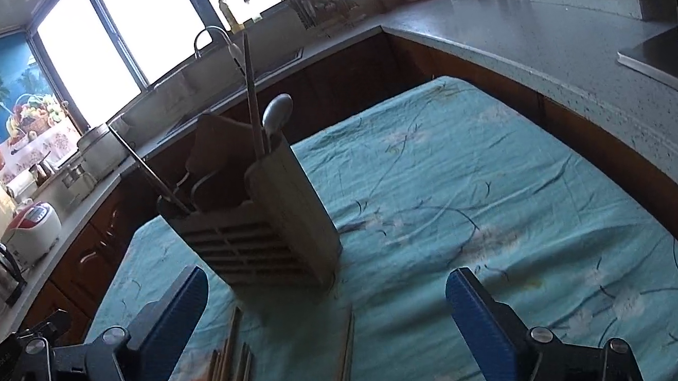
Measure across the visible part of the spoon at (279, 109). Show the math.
True size ≈ 3.9 cm
Edge pixels: (263, 132), (290, 96)
Size in pixels = √((290 - 263)² + (132 - 96)²) = 45 px
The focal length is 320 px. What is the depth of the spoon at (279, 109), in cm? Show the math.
Depth = focal length × true size / size in pixels = 320 × 3.9 / 45 = 27.7 cm
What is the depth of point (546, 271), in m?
0.19
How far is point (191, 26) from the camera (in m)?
1.72
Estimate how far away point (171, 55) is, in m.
1.80
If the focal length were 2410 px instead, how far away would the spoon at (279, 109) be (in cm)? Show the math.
Depth = focal length × true size / size in pixels = 2410 × 3.9 / 45 = 208.9 cm
